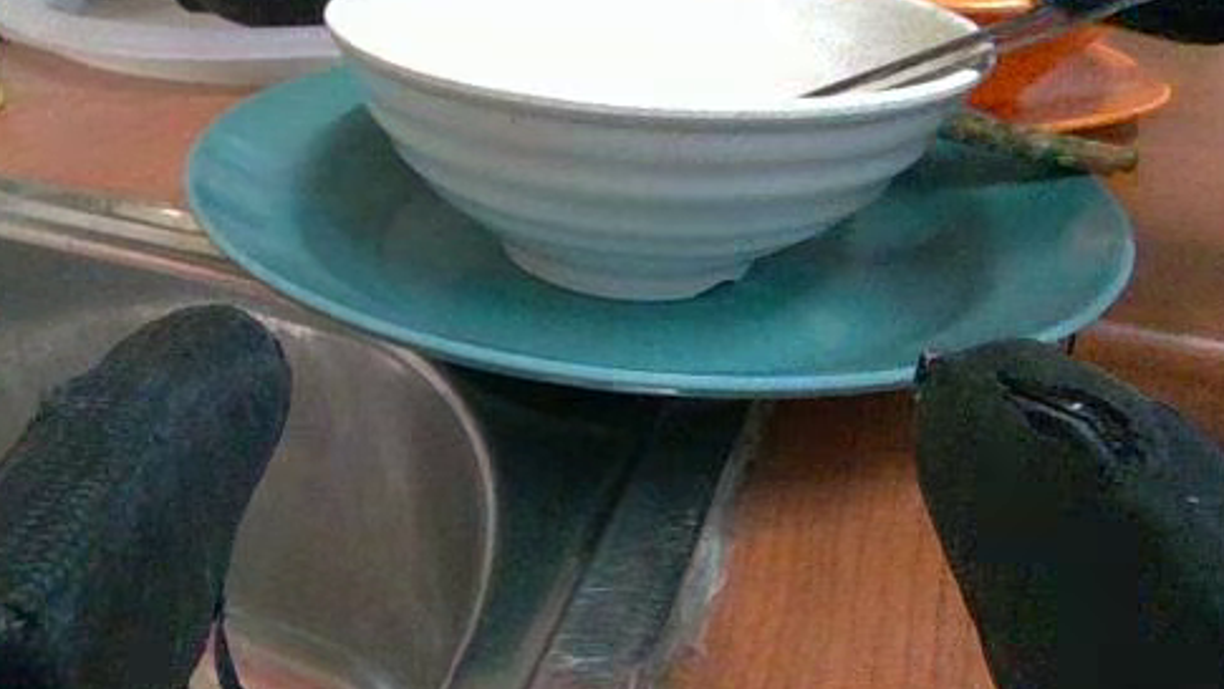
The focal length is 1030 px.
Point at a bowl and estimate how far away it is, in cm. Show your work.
Pixel: (662, 203)
Opposite edges: (382, 127), (937, 127)
Size in the image = 937 - 382 = 555 px
True size ≈ 11.7 cm
Depth = focal length * true size / size in the image = 1030 * 11.7 / 555 = 21.7 cm
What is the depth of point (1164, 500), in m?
0.068
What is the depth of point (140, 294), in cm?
30.5
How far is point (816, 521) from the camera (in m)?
0.198
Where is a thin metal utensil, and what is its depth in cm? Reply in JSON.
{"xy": [1038, 26], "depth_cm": 21.9}
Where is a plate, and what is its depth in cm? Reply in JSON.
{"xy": [982, 248], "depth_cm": 25.5}
